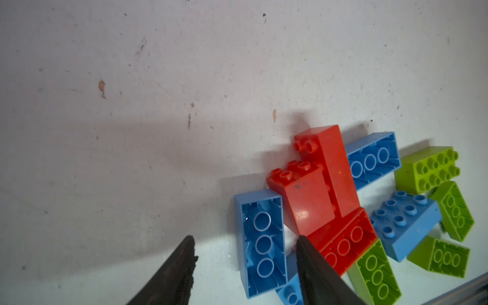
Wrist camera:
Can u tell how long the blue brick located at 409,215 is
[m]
That's around 0.060 metres.
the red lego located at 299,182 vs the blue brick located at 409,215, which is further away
That would be the blue brick.
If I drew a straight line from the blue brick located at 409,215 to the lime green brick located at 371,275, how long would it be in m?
I'd say 0.062 metres.
